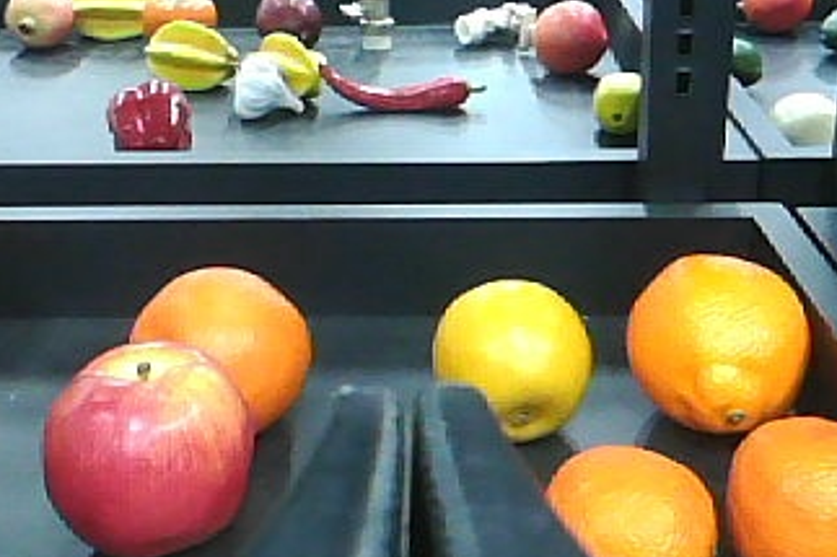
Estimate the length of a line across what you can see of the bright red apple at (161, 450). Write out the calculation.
Real size ≈ 9.0 cm
Endpoints: (45, 450), (252, 450)
Apparent size = 252 − 45 = 207 px
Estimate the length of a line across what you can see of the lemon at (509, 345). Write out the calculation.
Real size ≈ 8.4 cm
Endpoints: (453, 299), (579, 403)
Apparent size = √((579 − 453)² + (403 − 299)²) = 163 px
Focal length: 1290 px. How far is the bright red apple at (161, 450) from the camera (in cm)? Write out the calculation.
Depth = focal length × real size / apparent size = 1290 × 9.0 / 207 = 56.1 cm
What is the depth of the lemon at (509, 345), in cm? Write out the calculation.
Depth = focal length × real size / apparent size = 1290 × 8.4 / 163 = 66.5 cm
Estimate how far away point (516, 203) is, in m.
0.828
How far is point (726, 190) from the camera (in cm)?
90.4
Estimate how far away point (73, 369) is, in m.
0.766
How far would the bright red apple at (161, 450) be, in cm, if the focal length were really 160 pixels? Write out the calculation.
Depth = focal length × real size / apparent size = 160 × 9.0 / 207 = 7.0 cm
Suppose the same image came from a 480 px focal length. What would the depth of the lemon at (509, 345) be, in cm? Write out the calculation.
Depth = focal length × real size / apparent size = 480 × 8.4 / 163 = 24.7 cm
